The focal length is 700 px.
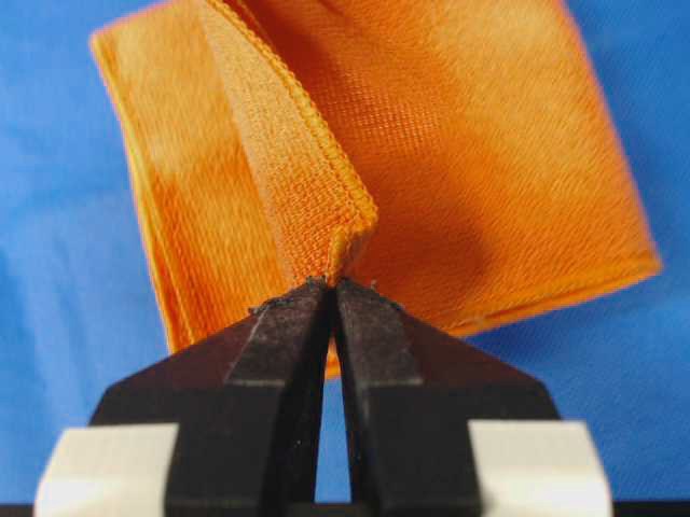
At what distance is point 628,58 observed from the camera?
232 mm

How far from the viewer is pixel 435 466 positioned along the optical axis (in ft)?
0.25

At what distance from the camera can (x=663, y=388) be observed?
213 millimetres

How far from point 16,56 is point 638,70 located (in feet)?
0.74

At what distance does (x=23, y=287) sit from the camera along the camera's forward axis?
0.25 meters

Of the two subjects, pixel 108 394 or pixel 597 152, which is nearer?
pixel 108 394

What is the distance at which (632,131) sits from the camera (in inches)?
8.94

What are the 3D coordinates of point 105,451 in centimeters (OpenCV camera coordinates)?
(-2.6, 2.0, 7.7)

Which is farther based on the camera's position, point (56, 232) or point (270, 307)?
point (56, 232)

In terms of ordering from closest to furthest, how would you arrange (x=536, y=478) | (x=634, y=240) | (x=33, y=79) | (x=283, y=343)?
(x=536, y=478) < (x=283, y=343) < (x=634, y=240) < (x=33, y=79)

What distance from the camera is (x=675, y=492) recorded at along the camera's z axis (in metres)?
0.21

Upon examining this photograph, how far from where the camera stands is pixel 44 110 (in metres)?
0.26

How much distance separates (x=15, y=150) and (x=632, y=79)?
0.22 m

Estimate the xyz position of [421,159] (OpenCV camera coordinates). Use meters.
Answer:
(0.026, -0.035, 0.224)

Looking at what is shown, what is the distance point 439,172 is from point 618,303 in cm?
6.9

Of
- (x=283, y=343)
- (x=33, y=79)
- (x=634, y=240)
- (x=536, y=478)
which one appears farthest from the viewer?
(x=33, y=79)

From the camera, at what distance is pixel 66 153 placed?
0.26m

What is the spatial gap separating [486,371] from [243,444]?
34mm

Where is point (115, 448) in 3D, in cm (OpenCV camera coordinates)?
(-2.5, 2.0, 7.8)

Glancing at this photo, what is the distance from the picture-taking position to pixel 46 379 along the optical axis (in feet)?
0.79

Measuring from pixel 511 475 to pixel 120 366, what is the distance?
0.19 meters

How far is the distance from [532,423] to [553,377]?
148 mm

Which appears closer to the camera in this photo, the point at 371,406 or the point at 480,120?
the point at 371,406
